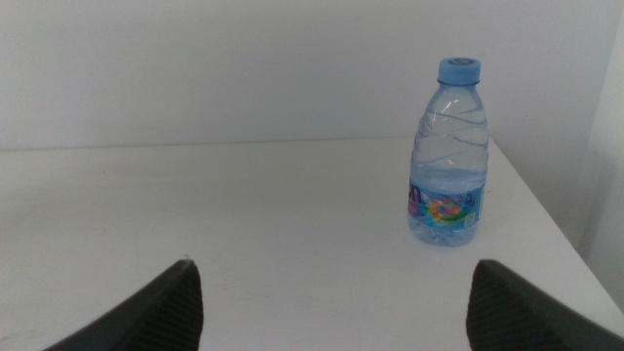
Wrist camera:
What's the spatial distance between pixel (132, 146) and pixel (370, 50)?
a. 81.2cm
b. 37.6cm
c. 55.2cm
b.
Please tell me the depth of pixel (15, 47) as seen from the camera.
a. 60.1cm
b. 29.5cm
a.
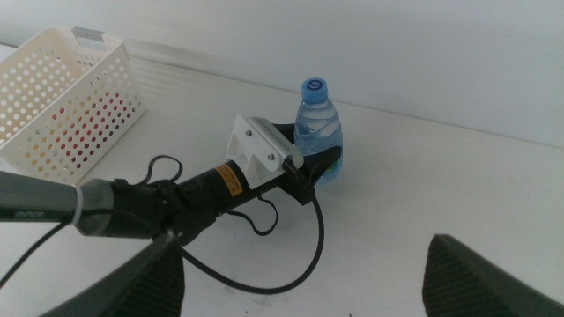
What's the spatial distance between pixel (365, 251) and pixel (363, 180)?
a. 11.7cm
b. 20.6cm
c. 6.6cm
a.
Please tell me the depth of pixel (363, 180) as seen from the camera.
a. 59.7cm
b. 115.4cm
a.
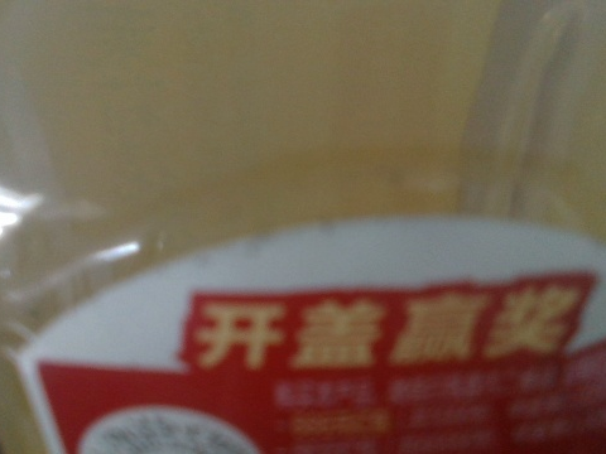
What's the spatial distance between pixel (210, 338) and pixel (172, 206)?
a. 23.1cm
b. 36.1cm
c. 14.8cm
c.
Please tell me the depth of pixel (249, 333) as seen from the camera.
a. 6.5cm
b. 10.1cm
b.
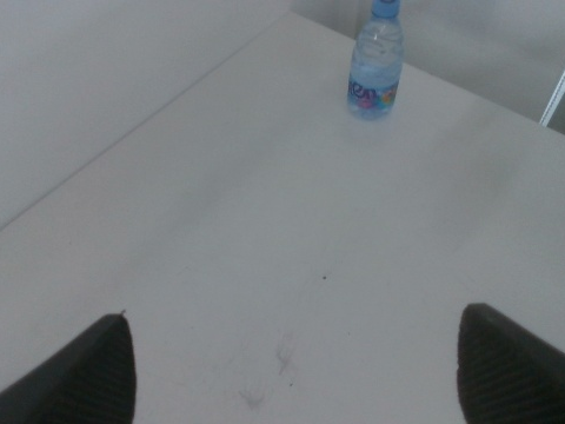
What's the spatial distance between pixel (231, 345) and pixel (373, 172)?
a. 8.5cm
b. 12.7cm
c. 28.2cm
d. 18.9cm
c.
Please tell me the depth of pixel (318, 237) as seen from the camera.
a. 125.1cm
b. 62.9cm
b.
